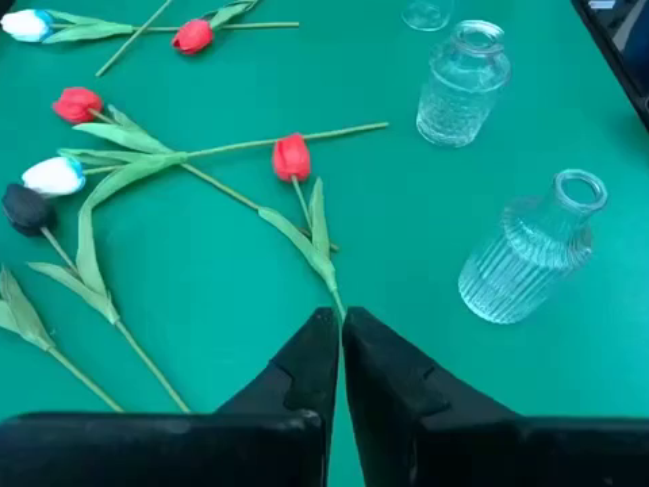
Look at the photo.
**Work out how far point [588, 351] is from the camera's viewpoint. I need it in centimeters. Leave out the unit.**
33.4

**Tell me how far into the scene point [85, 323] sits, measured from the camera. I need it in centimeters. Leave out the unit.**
32.3

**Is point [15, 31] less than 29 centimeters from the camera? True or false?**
False

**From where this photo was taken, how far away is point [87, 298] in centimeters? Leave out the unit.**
32.7

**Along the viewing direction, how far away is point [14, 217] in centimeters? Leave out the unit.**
34.1

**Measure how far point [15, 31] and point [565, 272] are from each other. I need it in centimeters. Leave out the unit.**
59.5

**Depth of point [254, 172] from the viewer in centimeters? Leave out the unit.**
40.6

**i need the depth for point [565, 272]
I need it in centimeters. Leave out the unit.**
27.7

